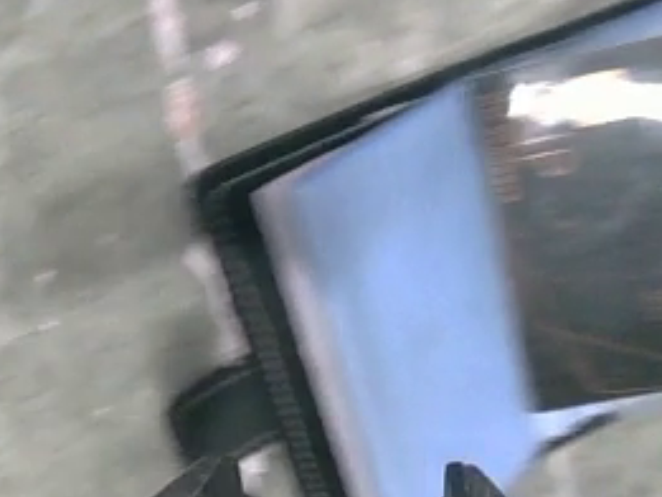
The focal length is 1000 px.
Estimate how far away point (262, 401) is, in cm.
20.9
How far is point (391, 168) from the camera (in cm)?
20.0
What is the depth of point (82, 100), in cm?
17.4
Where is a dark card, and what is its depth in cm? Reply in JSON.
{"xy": [604, 140], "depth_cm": 21.8}
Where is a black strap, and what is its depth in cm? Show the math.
Position in the image: (221, 417)
Edge pixels: (173, 436), (268, 395)
Size in pixels = sqrt((268 - 173)^2 + (436 - 395)^2) = 103 px
Real size ≈ 2.1 cm
Depth = focal length * real size / size in pixels = 1000 * 2.1 / 103 = 20.4 cm
